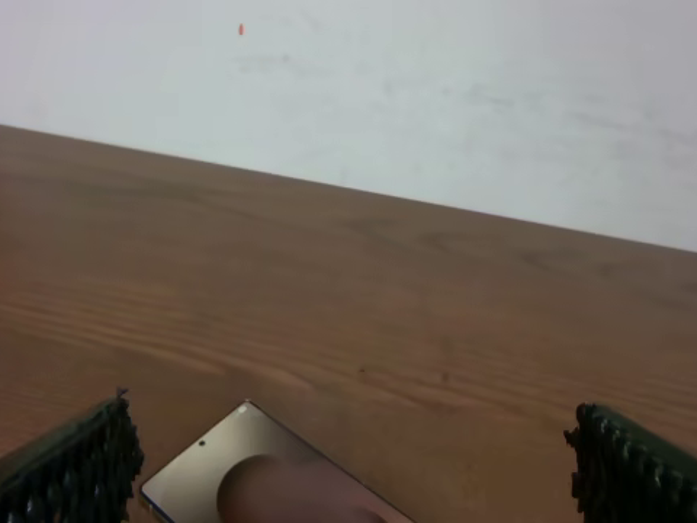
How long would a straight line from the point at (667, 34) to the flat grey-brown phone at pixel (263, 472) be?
approx. 59.1 centimeters
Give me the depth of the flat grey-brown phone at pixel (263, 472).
approx. 25.5 centimeters
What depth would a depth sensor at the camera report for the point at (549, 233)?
approx. 60.3 centimeters
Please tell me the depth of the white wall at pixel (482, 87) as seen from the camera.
approx. 55.1 centimeters
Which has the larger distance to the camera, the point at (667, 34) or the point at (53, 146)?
the point at (53, 146)
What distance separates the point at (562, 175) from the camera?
approx. 59.0 centimeters
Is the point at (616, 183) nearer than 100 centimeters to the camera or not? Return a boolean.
true
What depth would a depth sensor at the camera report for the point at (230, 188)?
approx. 57.6 centimeters
